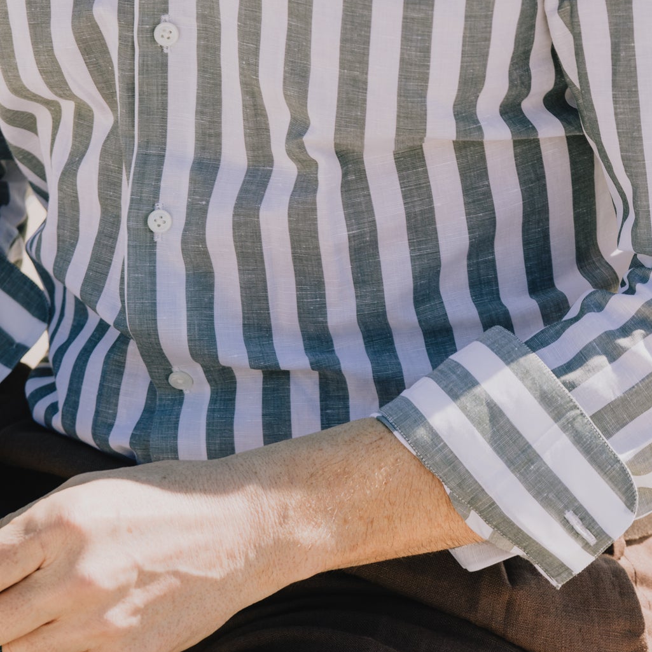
I'd like the distance from the camera to the button placket located at (153, 131). [cm] Just the number.
Answer: 98.1
How wide does the hand have to open to take the shirt cuff located at (517, 456) (cm)? Just the number.
Answer: 7.3
What's the depth to the shirt cuff located at (517, 456) (cm)? Just the number.
Answer: 89.3
real length of the shirt cuff located at (517, 456) (cm)? Just the number.
Answer: 11.3
dist the button placket located at (153, 131) to the shirt cuff located at (517, 456) (cm)? Just the number.
Answer: 25.7
